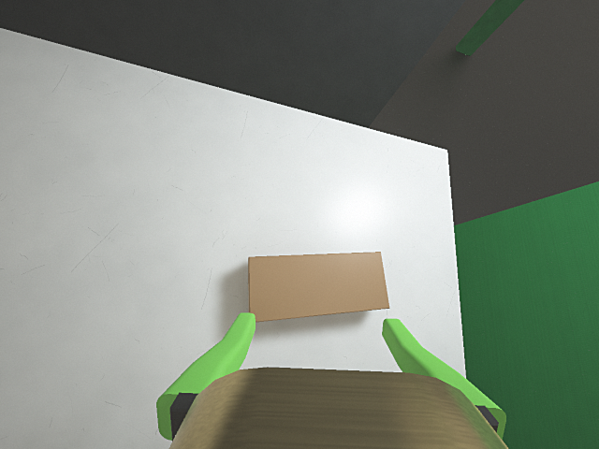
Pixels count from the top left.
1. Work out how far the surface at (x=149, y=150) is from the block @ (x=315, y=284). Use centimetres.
Approx. 23.8 centimetres
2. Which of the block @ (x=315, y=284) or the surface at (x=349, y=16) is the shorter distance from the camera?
The block @ (x=315, y=284)
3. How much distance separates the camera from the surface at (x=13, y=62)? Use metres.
Approx. 0.256 metres
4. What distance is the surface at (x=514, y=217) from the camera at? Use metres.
Approx. 0.547 metres
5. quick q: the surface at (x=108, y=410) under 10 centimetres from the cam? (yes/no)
No
